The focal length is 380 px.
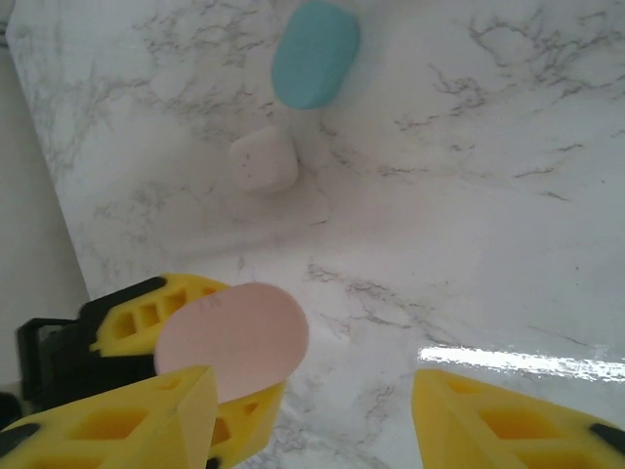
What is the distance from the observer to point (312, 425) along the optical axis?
333 millimetres

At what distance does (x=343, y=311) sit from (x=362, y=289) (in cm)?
2.7

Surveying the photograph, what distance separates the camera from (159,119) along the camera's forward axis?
0.374m

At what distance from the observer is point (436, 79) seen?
0.194 metres

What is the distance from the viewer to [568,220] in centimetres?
17.1

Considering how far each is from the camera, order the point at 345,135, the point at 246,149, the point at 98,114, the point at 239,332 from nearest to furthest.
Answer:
1. the point at 239,332
2. the point at 345,135
3. the point at 246,149
4. the point at 98,114

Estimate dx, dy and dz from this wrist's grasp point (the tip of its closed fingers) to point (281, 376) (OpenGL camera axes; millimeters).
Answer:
(-13, -16, -46)

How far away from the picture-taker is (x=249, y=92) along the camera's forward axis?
0.284m

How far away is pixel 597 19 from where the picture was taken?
0.148 meters

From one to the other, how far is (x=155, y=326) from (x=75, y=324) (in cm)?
3.6

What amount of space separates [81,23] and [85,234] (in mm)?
307

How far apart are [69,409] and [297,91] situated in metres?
0.195

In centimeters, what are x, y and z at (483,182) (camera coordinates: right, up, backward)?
(8.5, 2.6, -19.1)

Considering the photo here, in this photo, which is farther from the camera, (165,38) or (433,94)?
(165,38)

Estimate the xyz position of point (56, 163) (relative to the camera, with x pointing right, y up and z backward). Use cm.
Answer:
(-41.7, 11.4, -61.0)

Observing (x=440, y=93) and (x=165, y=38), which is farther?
(x=165, y=38)

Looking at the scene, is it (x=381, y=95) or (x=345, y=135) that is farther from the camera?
(x=345, y=135)

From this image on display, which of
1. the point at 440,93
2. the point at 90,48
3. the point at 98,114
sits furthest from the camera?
the point at 98,114

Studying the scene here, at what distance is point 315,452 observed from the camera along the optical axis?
33.9 centimetres

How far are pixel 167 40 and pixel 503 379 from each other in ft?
1.201

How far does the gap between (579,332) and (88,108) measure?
54.8cm

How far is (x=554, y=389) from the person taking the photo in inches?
7.60

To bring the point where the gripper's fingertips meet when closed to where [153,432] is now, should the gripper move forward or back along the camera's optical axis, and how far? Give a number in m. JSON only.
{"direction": "back", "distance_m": 0.033}

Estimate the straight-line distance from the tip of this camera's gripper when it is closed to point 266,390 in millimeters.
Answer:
64

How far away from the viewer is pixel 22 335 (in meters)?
0.173

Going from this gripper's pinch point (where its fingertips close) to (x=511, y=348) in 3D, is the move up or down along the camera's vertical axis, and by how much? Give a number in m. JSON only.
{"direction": "down", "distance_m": 0.025}

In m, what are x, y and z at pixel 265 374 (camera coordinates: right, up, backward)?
(-0.018, -0.052, -0.140)
